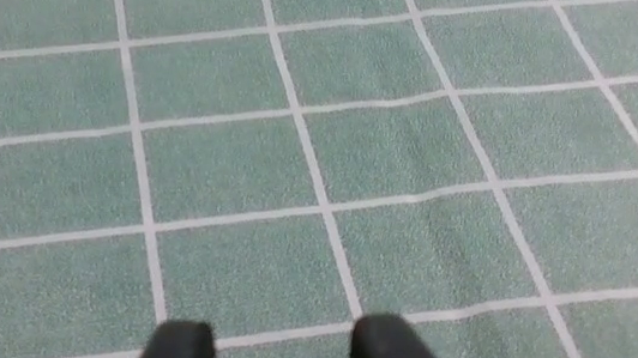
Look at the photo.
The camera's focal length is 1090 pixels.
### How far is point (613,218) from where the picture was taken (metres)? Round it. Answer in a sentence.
The depth is 0.30 metres.

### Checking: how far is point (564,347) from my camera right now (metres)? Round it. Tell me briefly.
Close to 0.27 metres.

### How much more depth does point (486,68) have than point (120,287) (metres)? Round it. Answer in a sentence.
Point (486,68) sits 0.07 metres further back.

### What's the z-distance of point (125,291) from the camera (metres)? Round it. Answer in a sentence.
Point (125,291) sits about 0.28 metres away.

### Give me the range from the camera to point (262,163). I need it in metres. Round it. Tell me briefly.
Looks like 0.31 metres.

